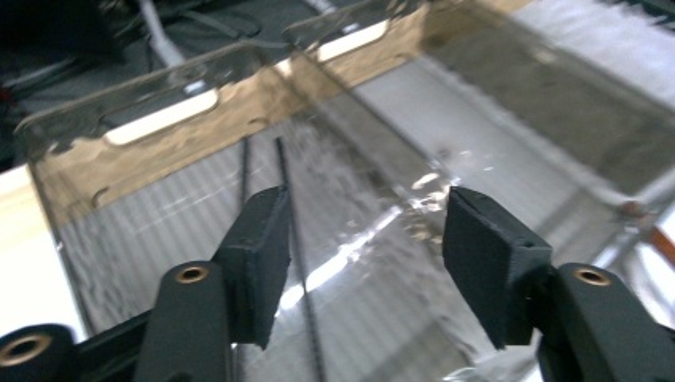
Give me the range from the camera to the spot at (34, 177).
18.1 centimeters
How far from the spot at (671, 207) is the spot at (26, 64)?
179.0 centimeters
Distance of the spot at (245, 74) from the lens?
26.7 centimeters
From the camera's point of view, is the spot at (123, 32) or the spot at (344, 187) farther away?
the spot at (123, 32)
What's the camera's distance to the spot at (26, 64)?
127.5 centimeters
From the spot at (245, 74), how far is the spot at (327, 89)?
6.9 centimeters
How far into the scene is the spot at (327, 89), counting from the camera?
24.8 centimeters
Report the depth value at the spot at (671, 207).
18.9 centimeters
